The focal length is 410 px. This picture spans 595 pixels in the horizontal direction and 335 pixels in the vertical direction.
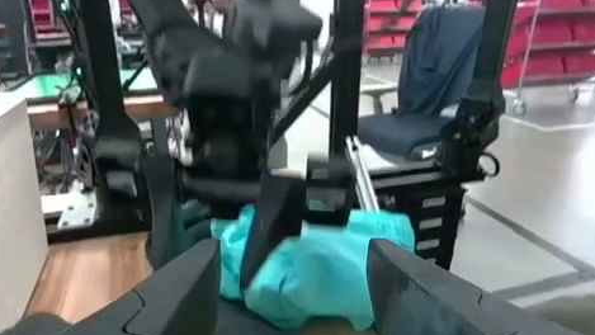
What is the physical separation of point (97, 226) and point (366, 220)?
16.05 inches

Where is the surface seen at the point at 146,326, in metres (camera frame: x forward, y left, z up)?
(0.058, 0.023, -0.024)

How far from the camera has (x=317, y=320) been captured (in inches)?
16.67

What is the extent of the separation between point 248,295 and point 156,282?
1.028 feet

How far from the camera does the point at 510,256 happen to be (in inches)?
91.94

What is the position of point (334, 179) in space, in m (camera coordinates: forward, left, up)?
(0.280, -0.024, -0.008)

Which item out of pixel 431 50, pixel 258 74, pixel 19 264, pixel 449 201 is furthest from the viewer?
pixel 431 50

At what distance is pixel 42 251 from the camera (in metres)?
0.52

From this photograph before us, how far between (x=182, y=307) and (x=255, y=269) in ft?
0.59

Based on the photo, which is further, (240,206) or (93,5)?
(93,5)

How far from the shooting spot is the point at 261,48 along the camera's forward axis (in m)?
0.30

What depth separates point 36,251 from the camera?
48.7 centimetres

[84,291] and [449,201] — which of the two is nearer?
[84,291]

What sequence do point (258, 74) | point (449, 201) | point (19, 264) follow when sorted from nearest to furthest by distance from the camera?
1. point (258, 74)
2. point (19, 264)
3. point (449, 201)

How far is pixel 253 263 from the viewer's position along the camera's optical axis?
238 millimetres

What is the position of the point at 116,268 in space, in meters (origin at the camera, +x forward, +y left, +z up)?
(0.523, 0.242, -0.135)

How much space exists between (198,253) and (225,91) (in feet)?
0.61

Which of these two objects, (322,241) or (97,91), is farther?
(97,91)

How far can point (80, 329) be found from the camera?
57 millimetres

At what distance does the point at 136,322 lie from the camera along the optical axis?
0.195 feet

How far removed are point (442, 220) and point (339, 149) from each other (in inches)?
10.20

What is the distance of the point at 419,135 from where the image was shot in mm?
2347

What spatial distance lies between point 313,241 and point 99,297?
296 mm
